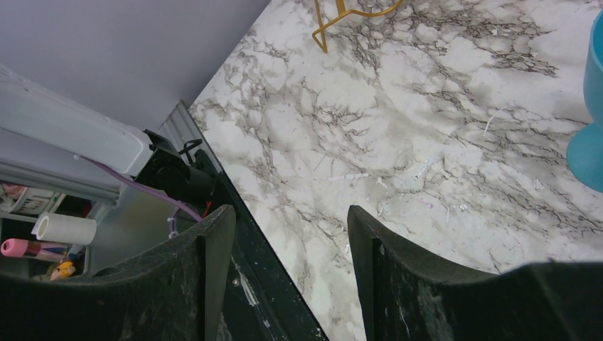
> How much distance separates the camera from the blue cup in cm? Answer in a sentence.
That's 28.0 cm.
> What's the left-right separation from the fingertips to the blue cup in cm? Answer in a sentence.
I'd say 26.4 cm right.
